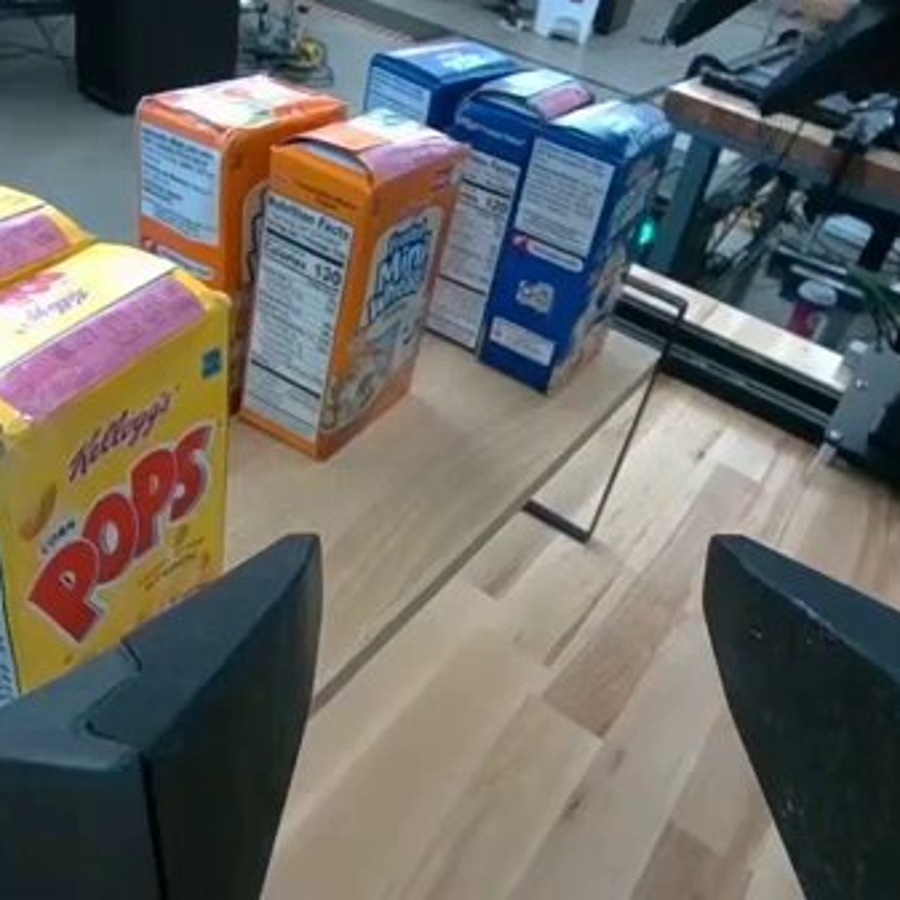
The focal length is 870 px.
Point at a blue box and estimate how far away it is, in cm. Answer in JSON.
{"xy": [596, 156], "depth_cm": 35.7}
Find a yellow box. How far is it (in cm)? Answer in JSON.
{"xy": [41, 407], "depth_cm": 16.5}
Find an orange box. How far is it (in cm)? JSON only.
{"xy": [367, 174], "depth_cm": 28.3}
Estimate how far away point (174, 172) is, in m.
0.303
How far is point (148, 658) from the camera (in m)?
0.072
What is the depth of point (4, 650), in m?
0.185
